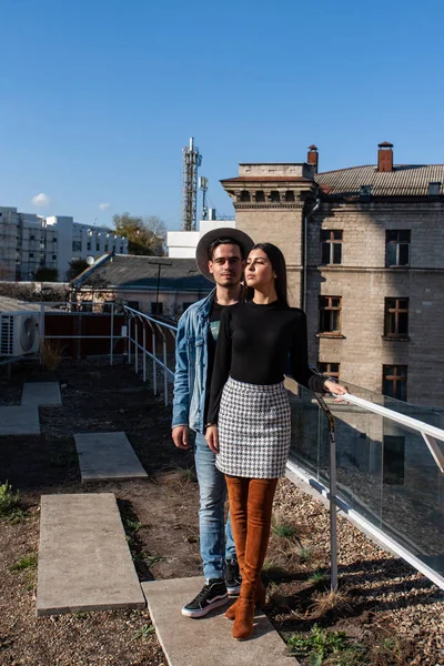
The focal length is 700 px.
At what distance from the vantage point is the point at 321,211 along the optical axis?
41.2 meters

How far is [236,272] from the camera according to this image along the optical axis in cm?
317

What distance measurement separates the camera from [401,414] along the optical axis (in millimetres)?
2852

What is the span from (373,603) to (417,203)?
39.8 m

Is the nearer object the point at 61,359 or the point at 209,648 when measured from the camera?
the point at 209,648

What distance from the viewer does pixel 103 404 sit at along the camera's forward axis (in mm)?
9180

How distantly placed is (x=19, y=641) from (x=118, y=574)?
2.30ft

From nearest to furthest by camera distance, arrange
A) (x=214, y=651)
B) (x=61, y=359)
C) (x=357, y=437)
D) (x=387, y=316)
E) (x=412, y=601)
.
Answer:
1. (x=214, y=651)
2. (x=412, y=601)
3. (x=357, y=437)
4. (x=61, y=359)
5. (x=387, y=316)

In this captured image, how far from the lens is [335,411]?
3885 millimetres

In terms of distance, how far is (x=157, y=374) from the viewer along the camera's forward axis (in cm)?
1077

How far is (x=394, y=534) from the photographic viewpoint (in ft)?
11.1

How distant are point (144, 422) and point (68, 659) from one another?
16.9 feet

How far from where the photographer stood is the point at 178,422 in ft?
11.0

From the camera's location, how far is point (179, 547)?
4.00 meters

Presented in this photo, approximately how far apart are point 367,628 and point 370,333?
127 feet

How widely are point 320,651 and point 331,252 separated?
3955cm

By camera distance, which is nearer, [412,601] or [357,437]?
[412,601]

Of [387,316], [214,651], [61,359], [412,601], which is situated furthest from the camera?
[387,316]

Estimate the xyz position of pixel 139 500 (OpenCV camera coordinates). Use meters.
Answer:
(-0.59, 1.19, 4.95)

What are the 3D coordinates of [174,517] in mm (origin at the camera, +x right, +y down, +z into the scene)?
(-310, 1213, 4570)

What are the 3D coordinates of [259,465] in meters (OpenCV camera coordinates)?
(0.15, 0.54, 2.82)

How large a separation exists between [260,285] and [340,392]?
1.88 ft

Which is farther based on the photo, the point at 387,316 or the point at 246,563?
the point at 387,316
